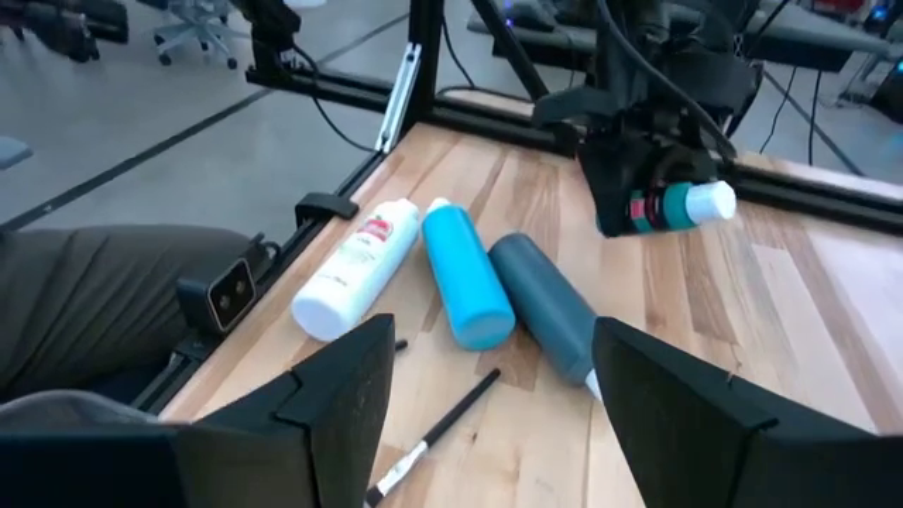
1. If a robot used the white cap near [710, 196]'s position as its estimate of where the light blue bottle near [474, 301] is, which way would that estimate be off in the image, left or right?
right
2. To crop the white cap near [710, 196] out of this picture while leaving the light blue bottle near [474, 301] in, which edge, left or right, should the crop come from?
right
